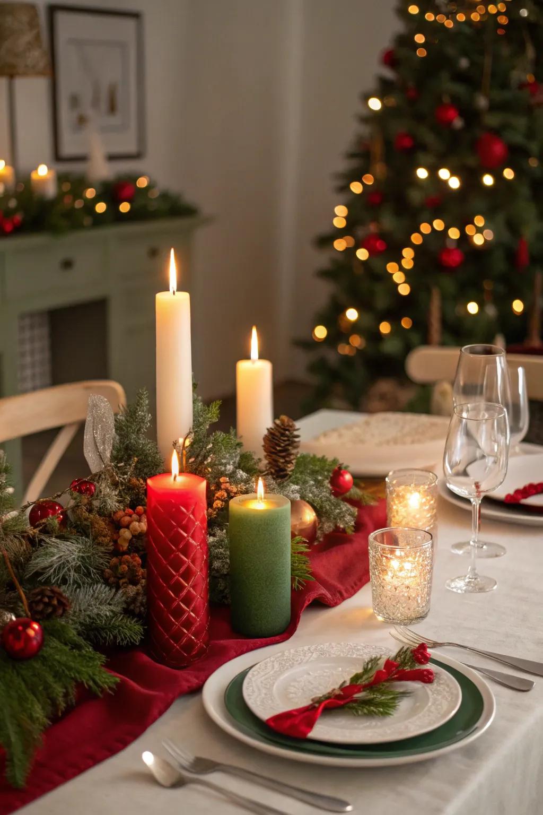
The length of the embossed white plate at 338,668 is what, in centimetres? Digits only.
20
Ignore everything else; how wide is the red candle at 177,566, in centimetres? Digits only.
6
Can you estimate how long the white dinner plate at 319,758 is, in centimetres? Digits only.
26
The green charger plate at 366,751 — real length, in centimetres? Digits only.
21
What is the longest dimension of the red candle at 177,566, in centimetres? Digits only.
21
